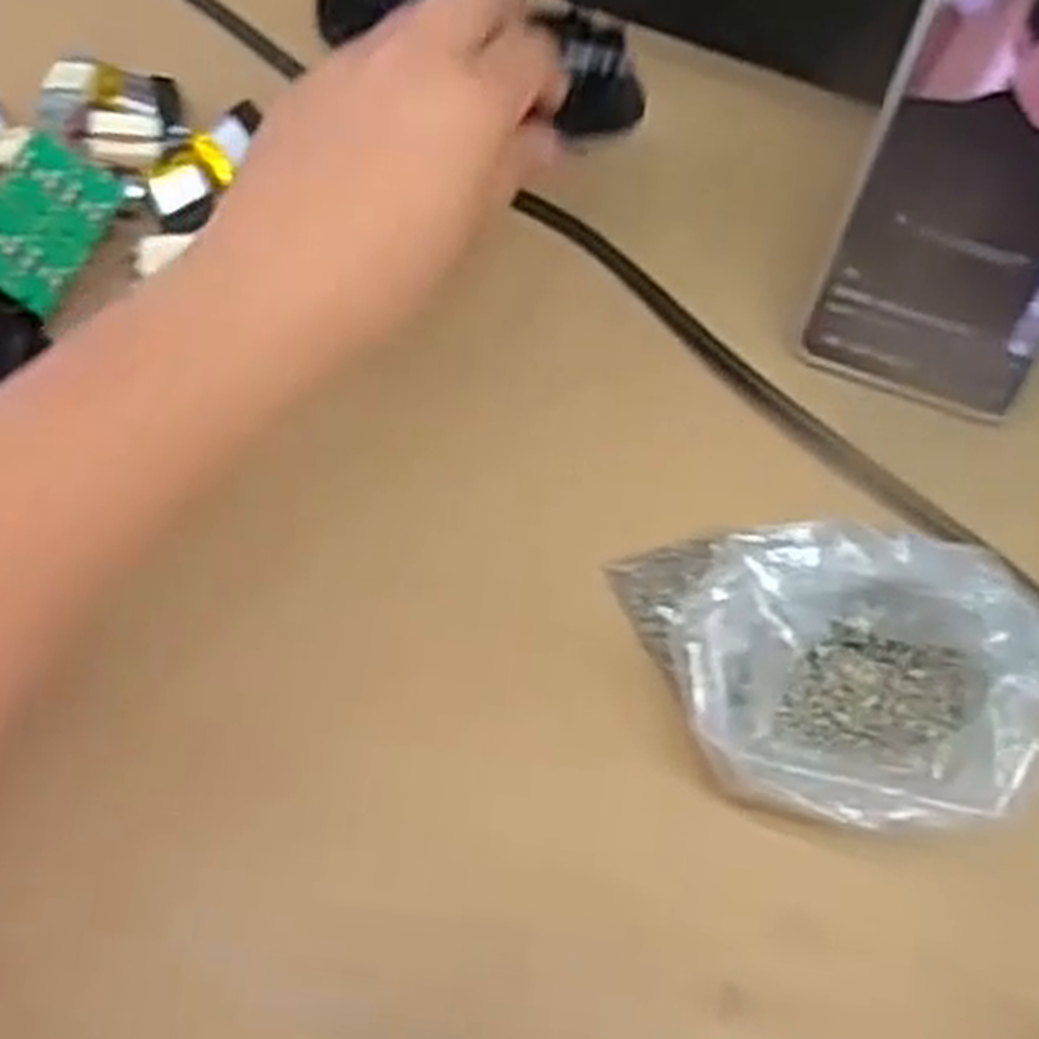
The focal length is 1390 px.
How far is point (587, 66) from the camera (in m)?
0.441
